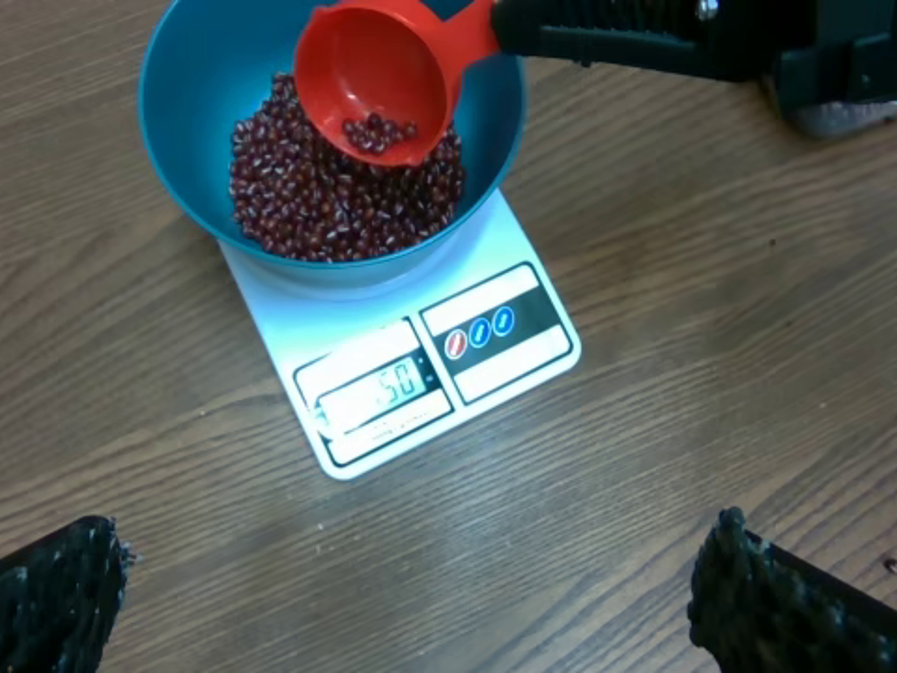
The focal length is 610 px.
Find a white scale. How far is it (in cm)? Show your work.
Position in the image: (406, 354)
Opposite edges: (275, 367), (533, 250)
Size in the image = sqrt((533 - 275)**2 + (367 - 250)**2) = 283 px
True size ~ 15.2 cm
Distance from the camera = focal length * true size / size in the image = 610 * 15.2 / 283 = 32.8 cm
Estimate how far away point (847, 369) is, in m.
0.34
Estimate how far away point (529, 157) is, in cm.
37.1
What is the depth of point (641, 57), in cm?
18.7
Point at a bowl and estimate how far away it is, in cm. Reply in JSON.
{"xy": [223, 43], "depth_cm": 29.6}
